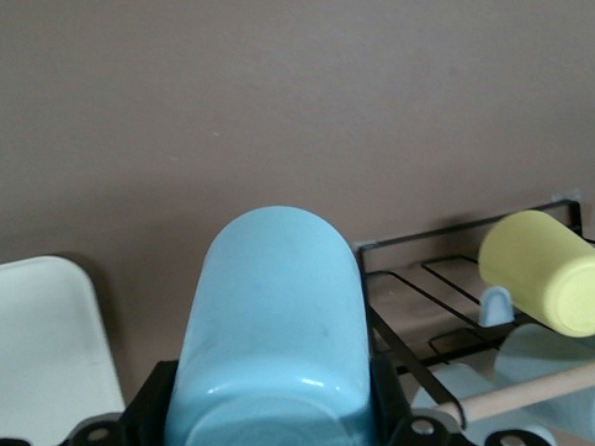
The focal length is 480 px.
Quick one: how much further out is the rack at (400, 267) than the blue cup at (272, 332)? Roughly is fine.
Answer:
32 centimeters.
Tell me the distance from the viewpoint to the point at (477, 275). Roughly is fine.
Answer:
47 centimeters.
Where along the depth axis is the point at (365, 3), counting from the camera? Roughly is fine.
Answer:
40 centimeters.
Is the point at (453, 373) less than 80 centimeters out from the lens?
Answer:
Yes.
